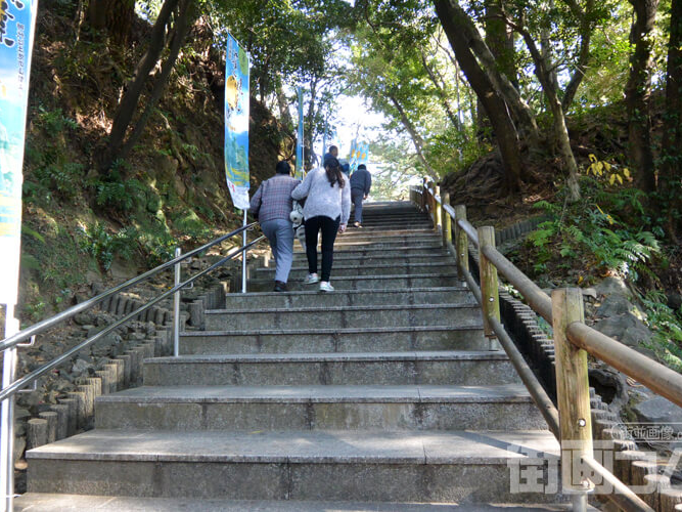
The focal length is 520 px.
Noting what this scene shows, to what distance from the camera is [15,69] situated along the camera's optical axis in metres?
2.58

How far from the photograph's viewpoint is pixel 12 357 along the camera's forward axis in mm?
2539

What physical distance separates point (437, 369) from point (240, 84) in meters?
4.00

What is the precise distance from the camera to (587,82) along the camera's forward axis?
41.8 feet

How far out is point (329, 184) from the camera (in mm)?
5230

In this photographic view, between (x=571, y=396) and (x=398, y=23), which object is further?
(x=398, y=23)

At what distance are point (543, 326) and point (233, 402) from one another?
3.93 m

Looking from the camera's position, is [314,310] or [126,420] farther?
[314,310]

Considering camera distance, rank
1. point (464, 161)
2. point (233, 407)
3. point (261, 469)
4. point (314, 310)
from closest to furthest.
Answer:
point (261, 469), point (233, 407), point (314, 310), point (464, 161)

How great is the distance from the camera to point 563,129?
8.39 meters

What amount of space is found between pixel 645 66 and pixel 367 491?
28.7 ft

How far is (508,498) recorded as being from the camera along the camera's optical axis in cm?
241

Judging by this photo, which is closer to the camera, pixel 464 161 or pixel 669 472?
pixel 669 472

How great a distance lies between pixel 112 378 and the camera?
3497mm

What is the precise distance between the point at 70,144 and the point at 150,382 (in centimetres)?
601

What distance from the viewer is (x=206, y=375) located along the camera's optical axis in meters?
3.74

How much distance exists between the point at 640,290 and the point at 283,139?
500 inches

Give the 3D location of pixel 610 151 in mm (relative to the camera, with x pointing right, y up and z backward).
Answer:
(5412, 2101, -10334)

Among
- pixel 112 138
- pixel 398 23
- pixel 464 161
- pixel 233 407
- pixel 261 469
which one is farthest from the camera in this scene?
pixel 464 161

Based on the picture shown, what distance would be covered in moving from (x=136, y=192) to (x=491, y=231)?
6.70 metres

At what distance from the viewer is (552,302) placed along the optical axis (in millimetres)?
2183

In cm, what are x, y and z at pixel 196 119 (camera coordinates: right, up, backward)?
(-356, 337, -1273)

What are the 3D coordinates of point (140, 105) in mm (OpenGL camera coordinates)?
(-4042, 3021, -10387)
